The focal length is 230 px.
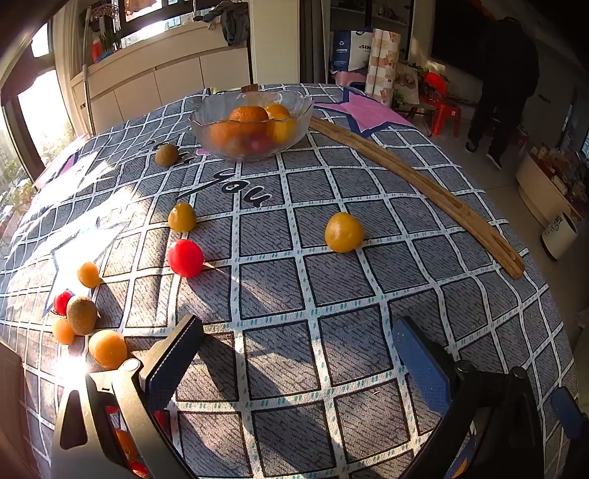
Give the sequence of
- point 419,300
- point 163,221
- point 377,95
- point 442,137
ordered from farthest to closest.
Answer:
1. point 442,137
2. point 377,95
3. point 163,221
4. point 419,300

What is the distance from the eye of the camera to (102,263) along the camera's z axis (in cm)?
13.4

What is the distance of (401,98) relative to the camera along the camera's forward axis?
4.381ft

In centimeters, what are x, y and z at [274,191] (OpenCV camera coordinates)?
(-1.8, -4.8, 17.6)

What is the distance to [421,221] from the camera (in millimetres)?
159

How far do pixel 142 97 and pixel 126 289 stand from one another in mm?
1493

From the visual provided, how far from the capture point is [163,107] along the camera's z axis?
31.8cm

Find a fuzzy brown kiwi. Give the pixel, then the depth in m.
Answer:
[166,155], 0.197 m

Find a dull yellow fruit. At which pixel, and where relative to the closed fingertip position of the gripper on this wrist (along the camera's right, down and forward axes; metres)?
[182,217], offset (-0.079, -0.058, 0.012)

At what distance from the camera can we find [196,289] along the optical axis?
0.124 meters

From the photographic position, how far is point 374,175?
19.0cm

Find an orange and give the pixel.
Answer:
[108, 348]

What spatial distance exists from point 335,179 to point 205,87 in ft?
4.596

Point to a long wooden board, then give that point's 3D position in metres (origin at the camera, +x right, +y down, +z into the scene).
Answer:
(423, 184), at (0.115, -0.061, 0.177)

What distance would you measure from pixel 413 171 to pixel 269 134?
5.40 inches

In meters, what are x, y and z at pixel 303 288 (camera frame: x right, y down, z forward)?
(0.004, 0.020, 0.126)

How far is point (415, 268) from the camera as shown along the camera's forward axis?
0.134 meters

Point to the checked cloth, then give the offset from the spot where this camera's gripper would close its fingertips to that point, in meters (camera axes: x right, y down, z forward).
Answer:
(295,295), offset (-0.001, -0.011, -0.007)

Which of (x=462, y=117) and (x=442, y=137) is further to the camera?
(x=462, y=117)

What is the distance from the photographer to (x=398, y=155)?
0.216m

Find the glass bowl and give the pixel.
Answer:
(206, 125)

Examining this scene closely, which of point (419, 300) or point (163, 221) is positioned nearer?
point (419, 300)
